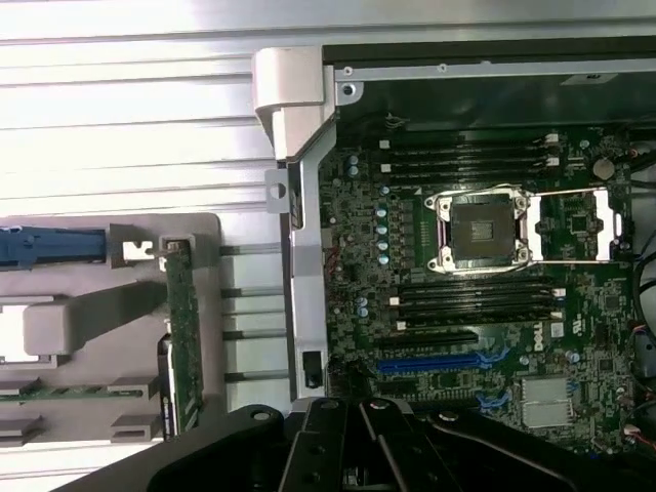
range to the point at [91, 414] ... 37.1 centimetres
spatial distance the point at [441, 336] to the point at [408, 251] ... 8.3 centimetres
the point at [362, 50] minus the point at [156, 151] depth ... -16.5 centimetres
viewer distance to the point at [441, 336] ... 36.3 centimetres
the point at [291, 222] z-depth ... 22.6 centimetres
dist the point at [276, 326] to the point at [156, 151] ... 19.8 centimetres
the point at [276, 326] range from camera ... 38.1 centimetres
